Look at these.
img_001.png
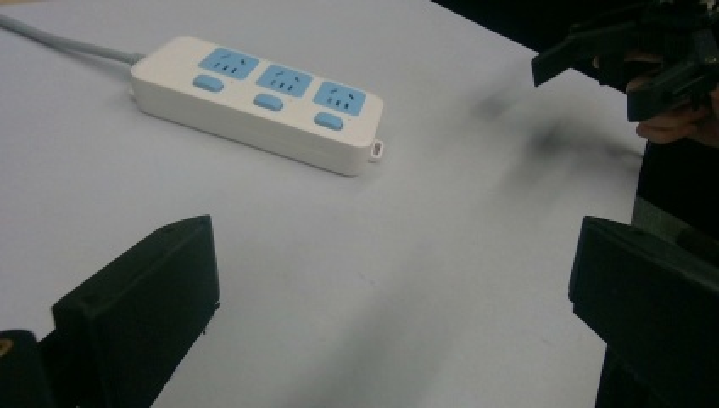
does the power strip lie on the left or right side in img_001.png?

left

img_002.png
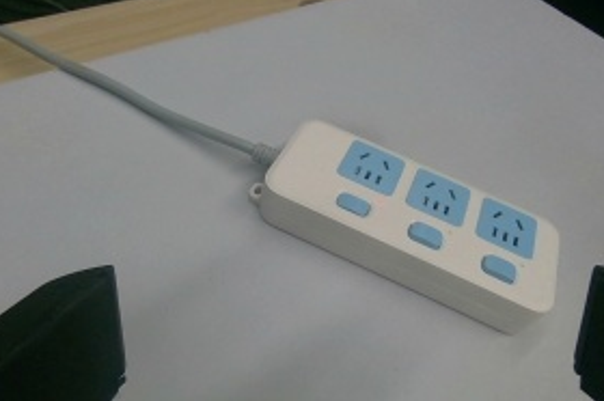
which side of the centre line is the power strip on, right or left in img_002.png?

right

